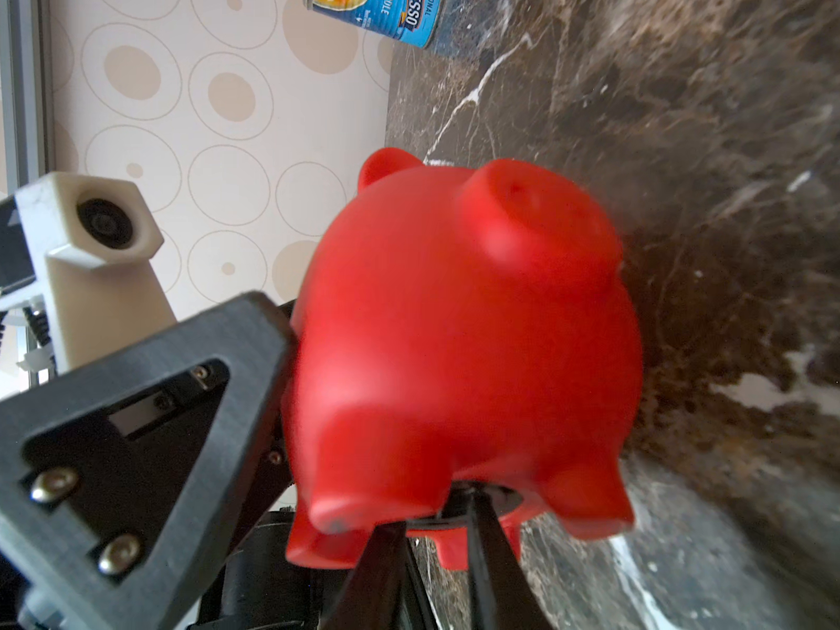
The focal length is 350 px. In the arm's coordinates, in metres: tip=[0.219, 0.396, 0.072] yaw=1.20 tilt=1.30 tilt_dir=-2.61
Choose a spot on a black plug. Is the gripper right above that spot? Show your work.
Black plug: pixel (505, 499)
Where the gripper would land: (438, 514)
Gap right in the picture ≈ 0.010 m
Gap up in the picture ≈ 0.005 m
Picture right, in the arm's axes = (cos(yaw), sin(yaw)) = (cos(1.20), sin(1.20)) = (0.362, 0.932)
Picture up, in the arm's axes = (-sin(yaw), cos(yaw)) = (-0.932, 0.362)
Move = gap right × picture right + gap up × picture up = 0.010 × (0.362, 0.932) + 0.005 × (-0.932, 0.362) = (-0.001, 0.011) m
New position = tip + move = (0.219, 0.396) + (-0.001, 0.011) = (0.218, 0.407) m
Length of the move = √((-0.001)² + 0.011²) = 0.011 m
Lined up (within 0.02 m)? 0.011 < 0.02, so yes
